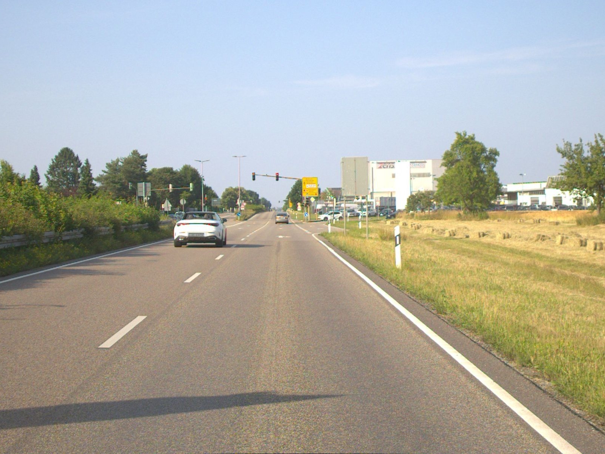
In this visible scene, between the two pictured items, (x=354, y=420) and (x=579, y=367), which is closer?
(x=354, y=420)

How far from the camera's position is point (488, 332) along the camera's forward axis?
15.9m

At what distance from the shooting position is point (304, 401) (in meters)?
10.0

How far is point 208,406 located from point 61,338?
5195 mm

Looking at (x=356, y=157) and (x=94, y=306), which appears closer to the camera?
(x=94, y=306)

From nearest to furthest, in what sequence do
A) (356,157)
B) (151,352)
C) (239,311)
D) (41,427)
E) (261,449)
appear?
(261,449), (41,427), (151,352), (239,311), (356,157)

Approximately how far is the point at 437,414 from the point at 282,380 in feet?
6.86

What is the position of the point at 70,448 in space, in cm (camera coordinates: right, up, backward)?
(-146, -138, -814)

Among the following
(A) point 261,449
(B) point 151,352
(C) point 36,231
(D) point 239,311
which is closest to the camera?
(A) point 261,449

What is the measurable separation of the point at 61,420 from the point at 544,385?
4497 millimetres

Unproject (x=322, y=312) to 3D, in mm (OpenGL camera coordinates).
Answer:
(287, -1210, -18478)

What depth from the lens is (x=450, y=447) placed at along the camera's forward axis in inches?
328

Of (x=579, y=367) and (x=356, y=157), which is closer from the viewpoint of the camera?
(x=579, y=367)

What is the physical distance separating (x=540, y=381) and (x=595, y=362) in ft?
3.73

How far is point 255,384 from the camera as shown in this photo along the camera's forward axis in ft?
36.0

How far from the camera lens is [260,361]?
12.5m

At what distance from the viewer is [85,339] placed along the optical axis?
14.5m

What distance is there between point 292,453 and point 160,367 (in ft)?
14.2

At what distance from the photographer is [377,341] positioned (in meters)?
14.6

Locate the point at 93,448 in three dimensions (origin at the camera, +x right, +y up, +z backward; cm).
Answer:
(-132, -140, -820)

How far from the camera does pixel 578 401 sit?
10444mm

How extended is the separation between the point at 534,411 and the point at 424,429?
110 centimetres

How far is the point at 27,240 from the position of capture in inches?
1293
